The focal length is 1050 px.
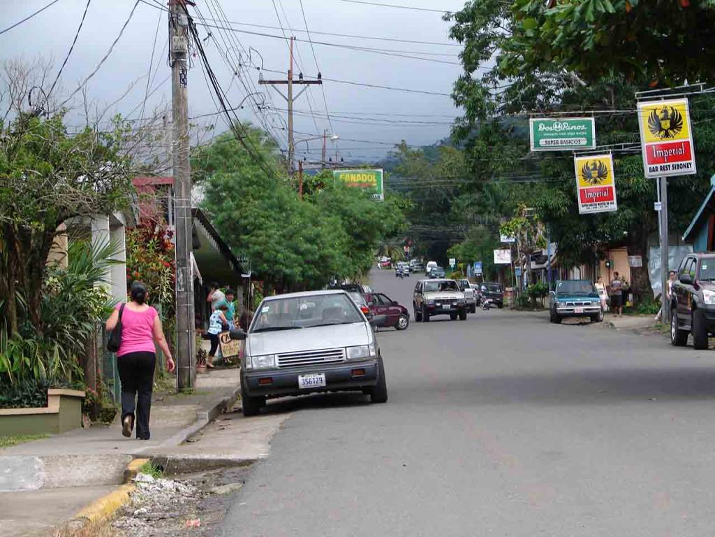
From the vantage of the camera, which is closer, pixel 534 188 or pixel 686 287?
pixel 686 287

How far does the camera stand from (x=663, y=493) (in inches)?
298

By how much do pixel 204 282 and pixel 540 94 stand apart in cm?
1590

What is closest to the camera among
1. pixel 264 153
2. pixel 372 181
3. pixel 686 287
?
pixel 686 287

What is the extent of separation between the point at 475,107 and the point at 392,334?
11518 millimetres

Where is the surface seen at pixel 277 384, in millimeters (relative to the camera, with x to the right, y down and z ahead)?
(-1035, 1505, 13562)

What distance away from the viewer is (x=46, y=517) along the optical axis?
7.86 m

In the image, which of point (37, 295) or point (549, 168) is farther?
point (549, 168)

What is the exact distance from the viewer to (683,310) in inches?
910

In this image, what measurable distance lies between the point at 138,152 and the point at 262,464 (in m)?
4.72

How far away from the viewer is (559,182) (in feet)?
141

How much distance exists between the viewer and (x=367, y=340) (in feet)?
45.4

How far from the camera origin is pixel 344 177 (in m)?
50.3

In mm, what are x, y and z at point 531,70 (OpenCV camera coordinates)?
(2470, -2807, 14852)

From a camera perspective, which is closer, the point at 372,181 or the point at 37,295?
the point at 37,295

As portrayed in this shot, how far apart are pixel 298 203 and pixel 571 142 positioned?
11796mm

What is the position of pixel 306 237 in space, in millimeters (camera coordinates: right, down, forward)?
(-1897, -1164, 39250)

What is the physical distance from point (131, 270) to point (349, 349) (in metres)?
7.98

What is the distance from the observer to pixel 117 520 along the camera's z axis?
8.04 metres

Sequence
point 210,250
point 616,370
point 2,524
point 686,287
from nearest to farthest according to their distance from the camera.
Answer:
point 2,524
point 616,370
point 686,287
point 210,250

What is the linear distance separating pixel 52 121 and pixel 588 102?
3392 centimetres

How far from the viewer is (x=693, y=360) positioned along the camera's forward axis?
2009cm

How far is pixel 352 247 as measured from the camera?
5159cm
